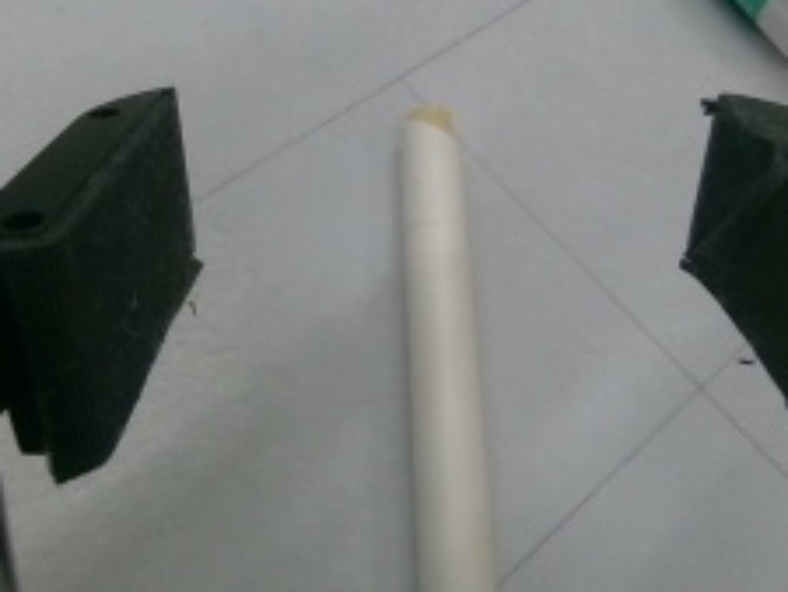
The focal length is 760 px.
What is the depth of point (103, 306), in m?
0.08
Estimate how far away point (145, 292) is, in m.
0.09
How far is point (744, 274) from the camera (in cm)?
9.6
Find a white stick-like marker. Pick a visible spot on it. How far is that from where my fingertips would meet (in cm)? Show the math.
Where the fingertips would meet: pixel (425, 180), depth ≈ 10.8 cm
White stick-like marker: pixel (450, 485), depth ≈ 13.0 cm
Ahead = object depth - fingertip depth = 13.0 - 10.8 = 2.2 cm
Right of the fingertips ≈ 0.5 cm
Down from the fingertips ≈ 5.1 cm
Distance = sqrt(ahead^2 + right^2 + down^2) = sqrt(2.2^2 + 0.5^2 + 5.1^2) = 5.6 cm
